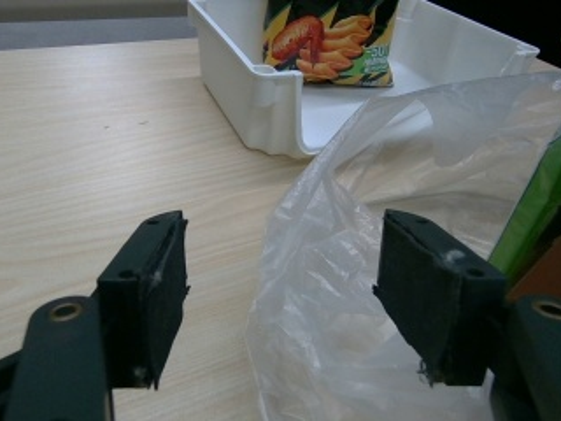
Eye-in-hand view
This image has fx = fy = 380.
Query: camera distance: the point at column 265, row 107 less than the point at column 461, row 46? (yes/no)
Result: yes
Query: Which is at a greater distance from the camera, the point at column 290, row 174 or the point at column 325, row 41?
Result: point at column 325, row 41
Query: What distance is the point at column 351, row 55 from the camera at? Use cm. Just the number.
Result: 40.0
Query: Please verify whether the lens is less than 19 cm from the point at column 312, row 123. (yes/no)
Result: no
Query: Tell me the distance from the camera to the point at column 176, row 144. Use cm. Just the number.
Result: 32.5
